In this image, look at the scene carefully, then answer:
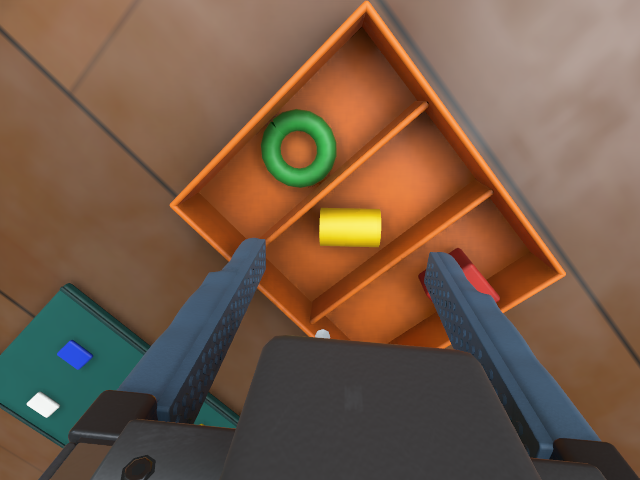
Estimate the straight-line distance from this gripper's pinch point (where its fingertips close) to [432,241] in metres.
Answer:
0.05

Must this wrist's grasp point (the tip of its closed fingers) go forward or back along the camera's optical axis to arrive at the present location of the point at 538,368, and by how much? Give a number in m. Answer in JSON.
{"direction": "back", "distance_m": 0.076}

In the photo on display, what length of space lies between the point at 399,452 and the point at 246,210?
6.45 inches

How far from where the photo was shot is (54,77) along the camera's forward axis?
0.552 feet

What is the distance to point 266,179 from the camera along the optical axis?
17.8 centimetres

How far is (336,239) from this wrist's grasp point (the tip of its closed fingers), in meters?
0.01

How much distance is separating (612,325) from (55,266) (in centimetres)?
34.2

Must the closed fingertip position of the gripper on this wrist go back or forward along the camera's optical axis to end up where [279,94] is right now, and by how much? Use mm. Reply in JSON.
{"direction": "back", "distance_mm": 31}

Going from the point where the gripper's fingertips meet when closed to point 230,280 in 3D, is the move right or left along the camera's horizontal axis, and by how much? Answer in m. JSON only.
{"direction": "left", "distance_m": 0.046}

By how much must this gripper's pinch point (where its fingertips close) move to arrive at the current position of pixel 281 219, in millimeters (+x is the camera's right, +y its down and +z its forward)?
(-34, -21, 16)

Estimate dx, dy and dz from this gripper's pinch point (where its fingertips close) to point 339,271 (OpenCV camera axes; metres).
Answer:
(-0.001, 0.008, 0.029)

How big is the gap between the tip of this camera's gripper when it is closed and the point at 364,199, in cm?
3.5

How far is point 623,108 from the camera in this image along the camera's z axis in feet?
0.52

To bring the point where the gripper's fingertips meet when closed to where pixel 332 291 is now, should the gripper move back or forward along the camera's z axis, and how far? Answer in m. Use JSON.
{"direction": "forward", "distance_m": 0.026}

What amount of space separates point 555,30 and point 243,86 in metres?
0.14

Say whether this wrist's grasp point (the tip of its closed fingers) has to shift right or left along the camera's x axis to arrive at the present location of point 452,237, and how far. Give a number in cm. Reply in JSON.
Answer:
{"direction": "right", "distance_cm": 6.0}

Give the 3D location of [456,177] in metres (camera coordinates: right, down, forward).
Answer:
(0.070, -0.032, 0.172)

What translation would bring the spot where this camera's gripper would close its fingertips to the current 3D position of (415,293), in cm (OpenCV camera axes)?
(4.4, 2.1, 3.1)

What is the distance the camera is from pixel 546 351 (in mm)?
213

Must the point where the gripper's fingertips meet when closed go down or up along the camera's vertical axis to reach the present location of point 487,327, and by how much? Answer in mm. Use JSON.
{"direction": "down", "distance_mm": 18}
